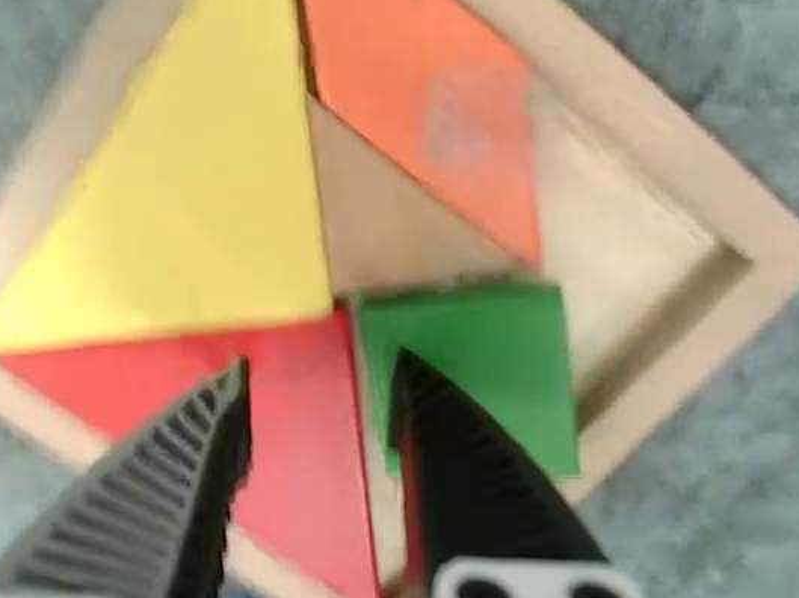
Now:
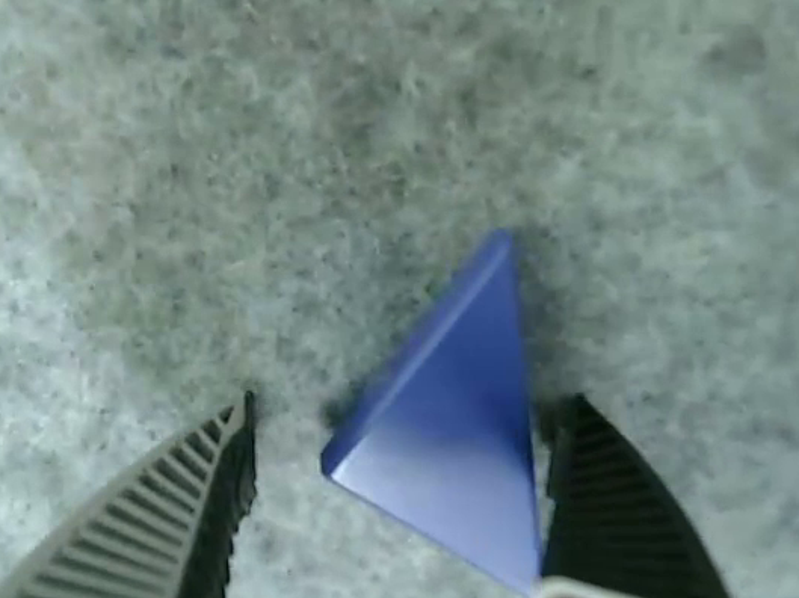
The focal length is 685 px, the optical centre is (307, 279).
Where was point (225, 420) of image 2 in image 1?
on the gripper
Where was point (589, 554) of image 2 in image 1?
on the gripper
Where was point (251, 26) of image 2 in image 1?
out of view
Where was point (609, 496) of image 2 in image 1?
on the gripper
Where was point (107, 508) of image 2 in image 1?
on the gripper
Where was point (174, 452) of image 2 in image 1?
on the gripper
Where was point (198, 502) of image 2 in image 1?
on the gripper
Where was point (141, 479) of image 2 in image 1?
on the gripper
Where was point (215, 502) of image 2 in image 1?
on the gripper
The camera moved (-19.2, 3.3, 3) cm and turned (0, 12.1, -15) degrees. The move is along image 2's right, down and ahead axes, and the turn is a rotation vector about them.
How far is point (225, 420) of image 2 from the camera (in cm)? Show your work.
Same point in image 1: it moves with the camera, so can't triangulate
Depth by eye ≈ 11.5 cm
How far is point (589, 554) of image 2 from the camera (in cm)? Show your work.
Same point in image 1: it moves with the camera, so can't triangulate
Depth by eye ≈ 8.4 cm
